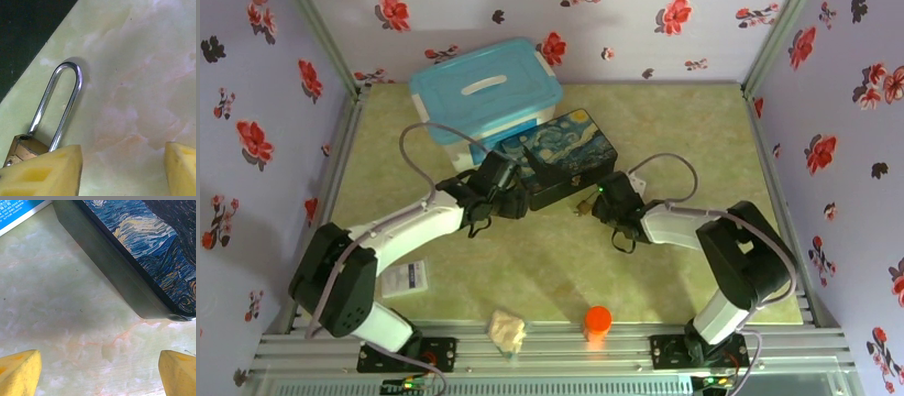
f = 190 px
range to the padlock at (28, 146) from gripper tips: 2.3 inches.
